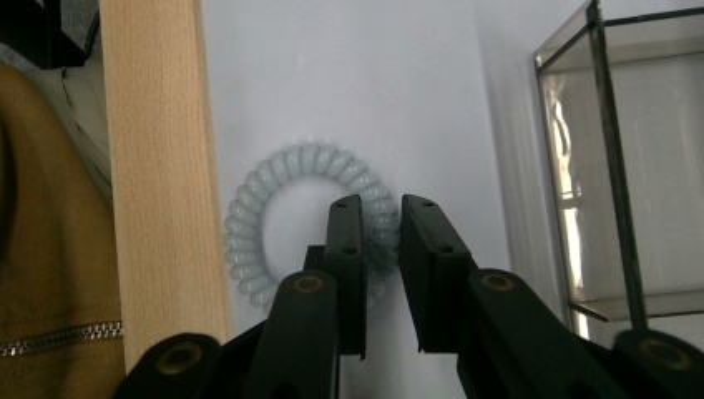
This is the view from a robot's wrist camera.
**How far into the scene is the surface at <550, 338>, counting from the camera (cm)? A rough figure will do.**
Around 5 centimetres.

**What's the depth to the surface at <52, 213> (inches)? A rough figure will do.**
Looks like 7 inches.

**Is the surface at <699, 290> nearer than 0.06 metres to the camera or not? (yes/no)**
No.

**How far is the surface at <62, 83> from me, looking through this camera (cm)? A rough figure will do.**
Maybe 23 centimetres.

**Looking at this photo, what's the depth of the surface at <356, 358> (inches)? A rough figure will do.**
I'd estimate 4 inches.

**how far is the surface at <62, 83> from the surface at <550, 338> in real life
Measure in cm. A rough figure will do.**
The distance is about 29 centimetres.

